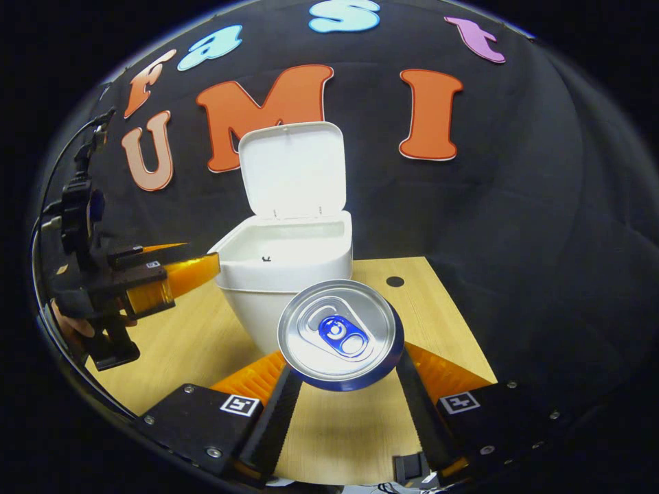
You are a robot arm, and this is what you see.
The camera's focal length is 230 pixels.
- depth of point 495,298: 0.496 metres
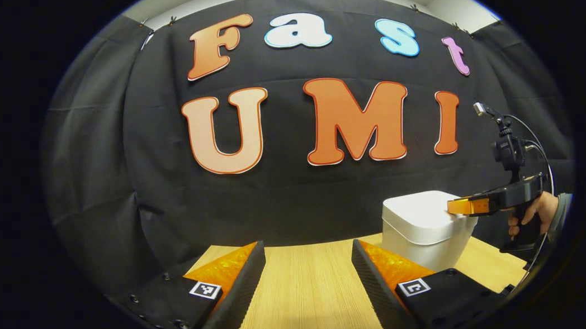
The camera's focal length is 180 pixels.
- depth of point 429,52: 0.362 metres
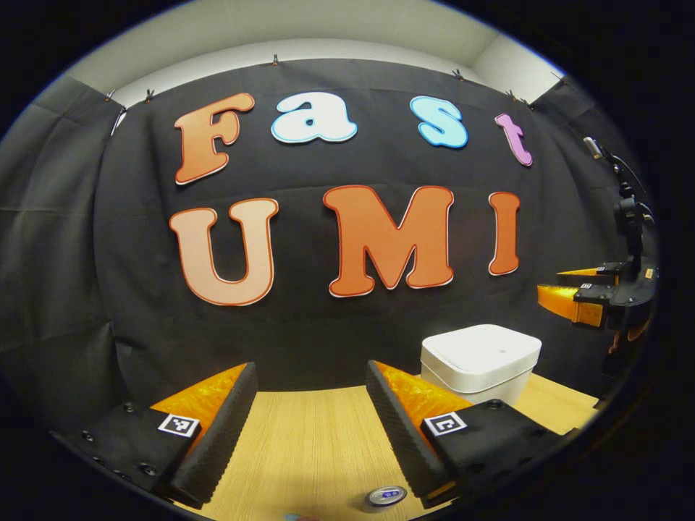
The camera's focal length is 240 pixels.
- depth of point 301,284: 0.562 metres
